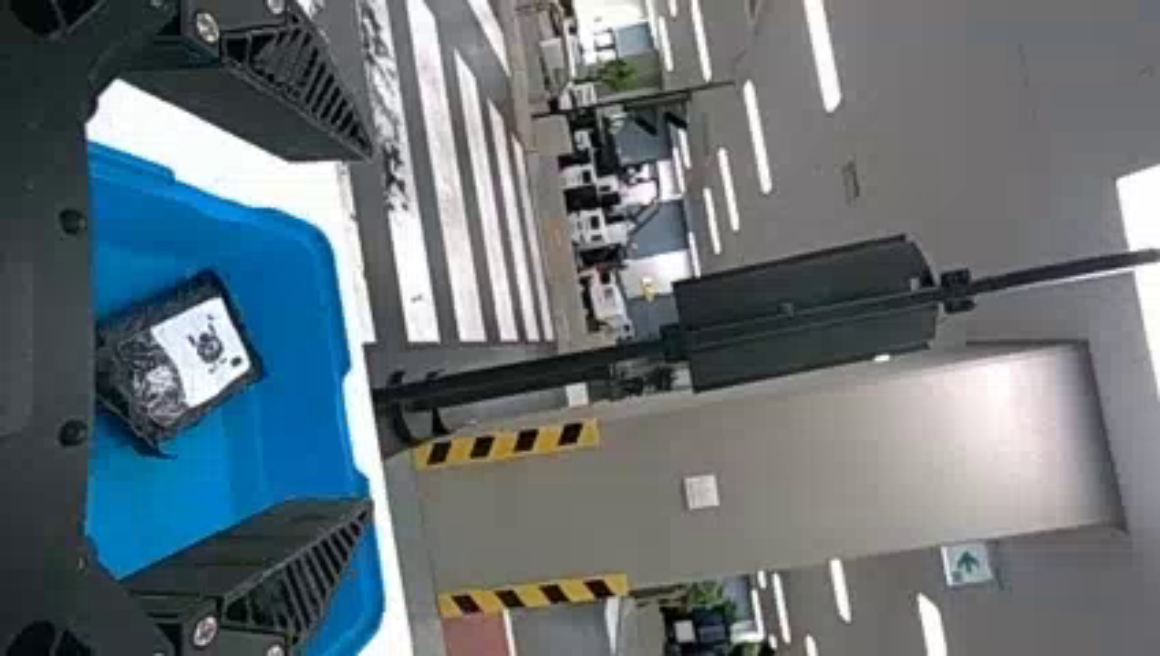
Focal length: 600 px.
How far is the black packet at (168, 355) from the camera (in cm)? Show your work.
Physical span ≈ 8.1 cm
Opposite edges: (141, 303), (202, 420)
Span in the image = √((202 - 141)² + (420 - 303)²) = 132 px
Depth = focal length × physical span / span in the image = 600 × 8.1 / 132 = 36.8 cm
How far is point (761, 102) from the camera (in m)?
6.397
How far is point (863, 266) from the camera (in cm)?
170.6
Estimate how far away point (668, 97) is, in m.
6.756
